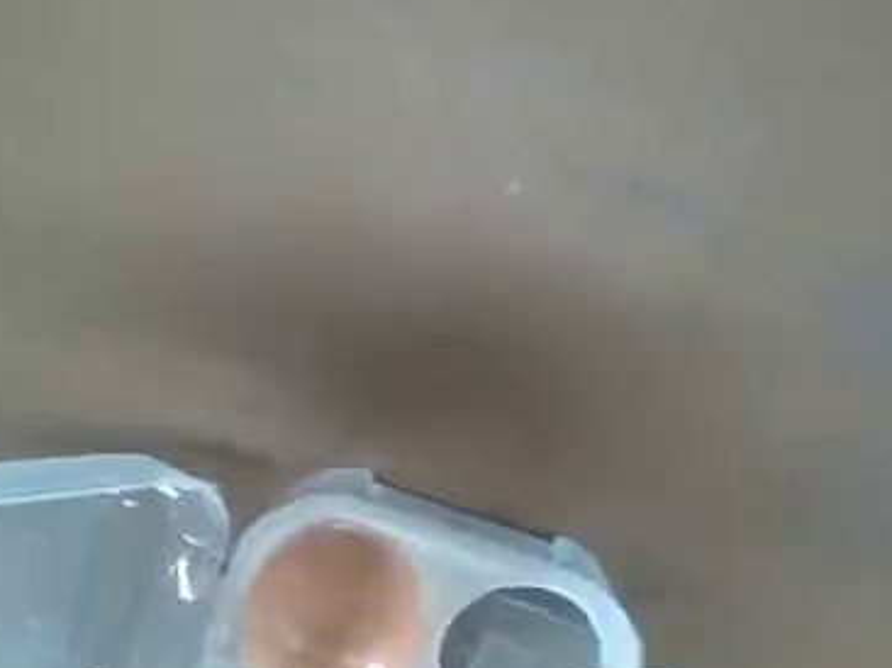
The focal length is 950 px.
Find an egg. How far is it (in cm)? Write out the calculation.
Pixel: (330, 610)
Edges: (242, 622), (420, 622)
Size in pixels = 420 - 242 = 178 px
Physical size ≈ 4.1 cm
Depth = focal length × physical size / size in pixels = 950 × 4.1 / 178 = 21.9 cm
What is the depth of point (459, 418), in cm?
25.1
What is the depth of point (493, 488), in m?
0.25
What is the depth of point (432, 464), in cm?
25.3
